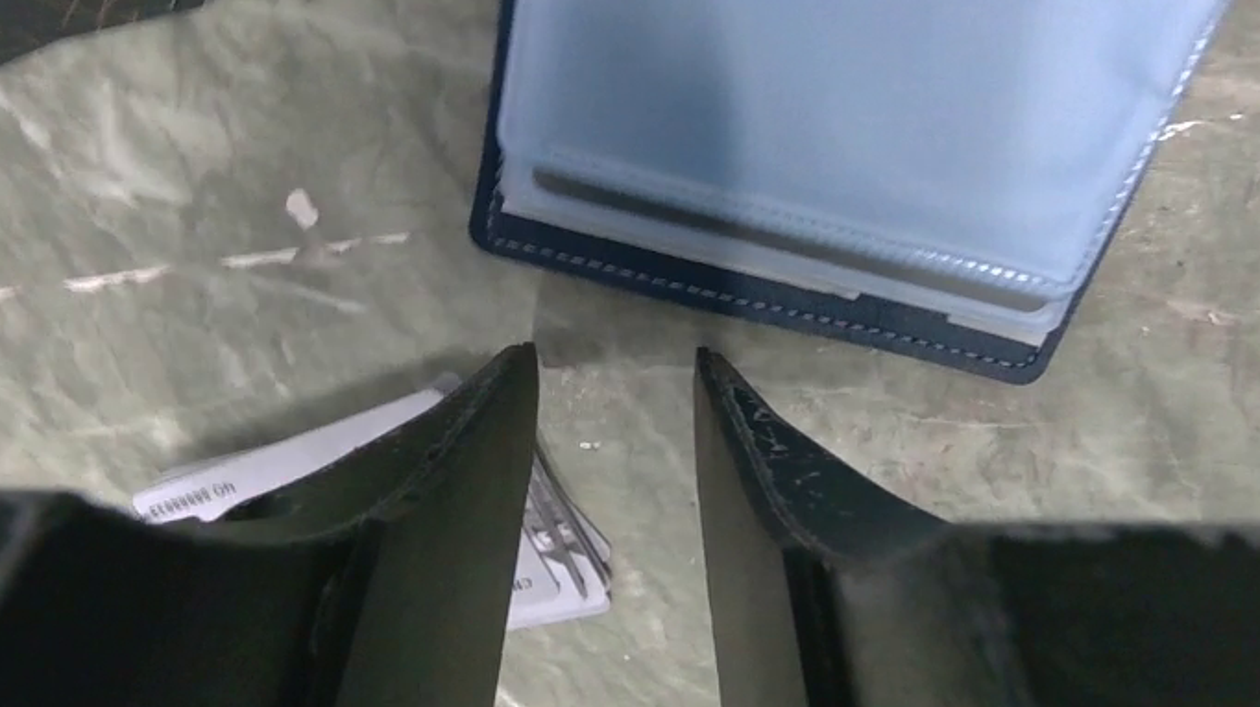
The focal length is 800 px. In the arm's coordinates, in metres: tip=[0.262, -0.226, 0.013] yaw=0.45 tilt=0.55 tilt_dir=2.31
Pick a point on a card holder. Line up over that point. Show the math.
Card holder: pixel (860, 28)
Where the gripper would land: (621, 355)
Gap right in the image ~ 0.038 m
Gap up in the image ~ 0.063 m
Image right, in the arm's axes = (cos(yaw), sin(yaw)) = (cos(0.45), sin(0.45)) = (0.900, 0.435)
Image up, in the arm's axes = (-sin(yaw), cos(yaw)) = (-0.435, 0.900)
Move = gap right * image right + gap up * image up = 0.038 * (0.900, 0.435) + 0.063 * (-0.435, 0.900) = (0.007, 0.073) m
Target = tip + move = (0.262, -0.226) + (0.007, 0.073) = (0.269, -0.153) m
Distance to move = sqrt(0.007**2 + 0.073**2) = 0.073 m
Lined up before the move (within 0.02 m)? 0.073 >= 0.02, so no
